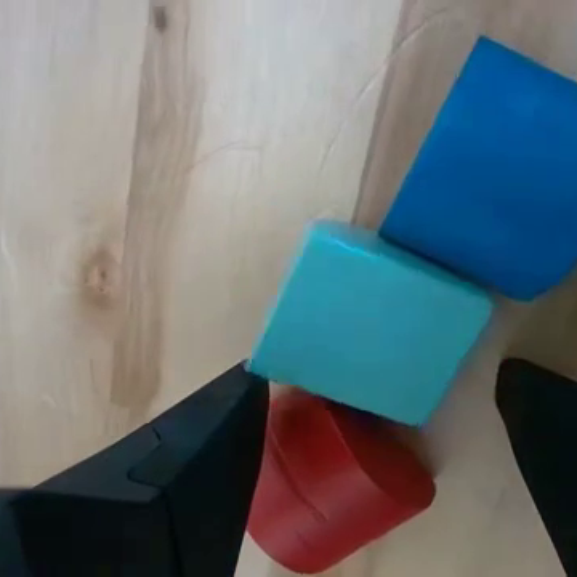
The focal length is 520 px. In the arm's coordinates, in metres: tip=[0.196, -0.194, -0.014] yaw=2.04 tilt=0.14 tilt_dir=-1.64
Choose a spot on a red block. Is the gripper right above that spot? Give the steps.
Red block: at (329, 491)
Going straight down, the gripper lands at: (380, 384)
Gap right in the image ≈ -0.008 m
Gap up in the image ≈ -0.009 m
Image right, in the arm's axes = (cos(yaw), sin(yaw)) = (cos(2.04), sin(2.04)) = (-0.452, 0.892)
Image up, in the arm's axes = (-sin(yaw), cos(yaw)) = (-0.892, -0.452)
Move = gap right × image right + gap up × image up = -0.008 × (-0.452, 0.892) + (-0.009) × (-0.892, -0.452) = (0.012, -0.003) m
New position = tip + move = (0.196, -0.194) + (0.012, -0.003) = (0.208, -0.197) m
Distance to move = √(0.012² + (-0.003)²) = 0.012 m
Lined up (within 0.02 m)? 0.012 < 0.02, so yes
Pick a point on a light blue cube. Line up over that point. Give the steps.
Light blue cube: at (371, 326)
Going straight down, the gripper lands at: (380, 384)
Gap right in the image ≈ -0.002 m
Gap up in the image ≈ 0.021 m
Image right, in the arm's axes = (cos(yaw), sin(yaw)) = (cos(2.04), sin(2.04)) = (-0.452, 0.892)
Image up, in the arm's axes = (-sin(yaw), cos(yaw)) = (-0.892, -0.452)
Move = gap right × image right + gap up × image up = -0.002 × (-0.452, 0.892) + 0.021 × (-0.892, -0.452) = (-0.018, -0.011) m
New position = tip + move = (0.196, -0.194) + (-0.018, -0.011) = (0.178, -0.205) m
Distance to move = √((-0.018)² + (-0.011)²) = 0.021 m
Lined up to begin with (within 0.02 m)? 0.021 ≥ 0.02, so no
